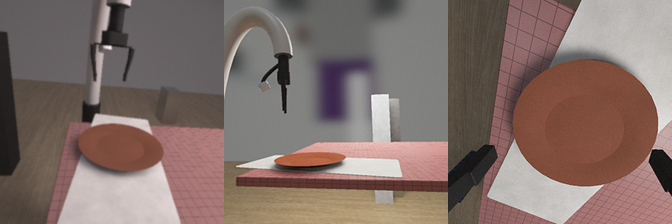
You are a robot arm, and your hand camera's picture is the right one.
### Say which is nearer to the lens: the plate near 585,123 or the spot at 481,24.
I'd say the plate near 585,123.

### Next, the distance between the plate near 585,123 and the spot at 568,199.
About 23.3 centimetres.

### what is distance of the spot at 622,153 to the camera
The spot at 622,153 sits about 30.7 centimetres away.

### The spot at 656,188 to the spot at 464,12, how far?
141.2 centimetres

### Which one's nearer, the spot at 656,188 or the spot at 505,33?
The spot at 505,33, by the look of it.

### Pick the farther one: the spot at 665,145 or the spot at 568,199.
The spot at 568,199, I'd say.

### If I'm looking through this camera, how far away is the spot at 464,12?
Approximately 117.6 centimetres.

